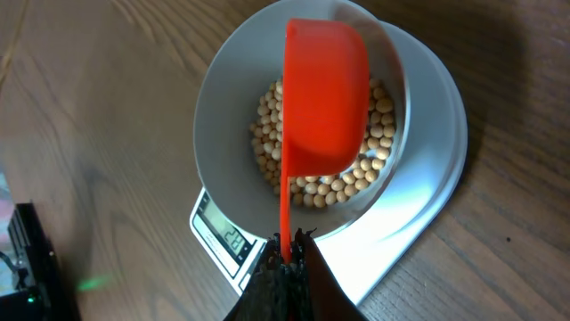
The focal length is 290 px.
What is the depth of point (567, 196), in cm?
14.3
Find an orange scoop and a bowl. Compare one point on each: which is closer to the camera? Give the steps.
Orange scoop: pixel (325, 72), depth ≈ 10.0 cm
Bowl: pixel (246, 66), depth ≈ 17.5 cm
Depths: 10.0 < 17.5
Answer: orange scoop
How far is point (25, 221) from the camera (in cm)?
48.9
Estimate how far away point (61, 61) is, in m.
0.497
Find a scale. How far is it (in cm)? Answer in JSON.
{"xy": [362, 250], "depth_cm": 17.3}
